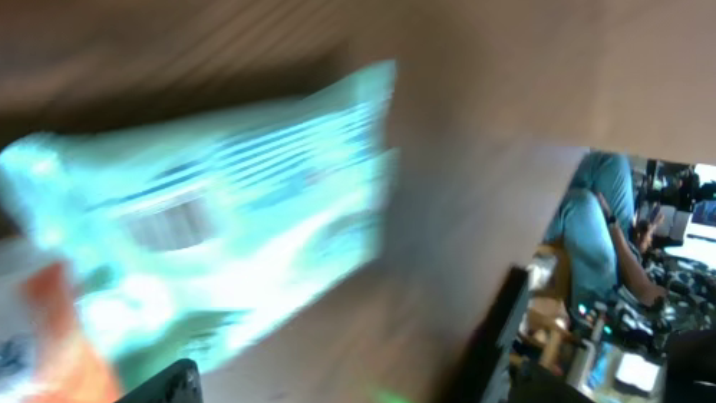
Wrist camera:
> Report the depth value at the point at column 656, row 231. Tell me briefly.
That's 2125 millimeters.
> Which is farther from the spot the photo was taken from, the point at column 297, row 139 or the point at column 501, row 65? Tell me briefly.
I'd go with the point at column 501, row 65.
> Is it the point at column 554, row 112 or the point at column 596, row 178 that's farther from the camera? Tell me briefly.
The point at column 596, row 178 is deeper.
> Could you work out the distance between the point at column 554, row 112 and the point at column 596, row 178? Tell me briefly.
Close to 1442 millimeters.
> From where this photo was taken, how far away is the point at column 358, row 148? Tell me briefly.
175 millimeters.
> How far back from the lens is the point at column 362, row 235? Tell me briefly.
191 millimeters or so.
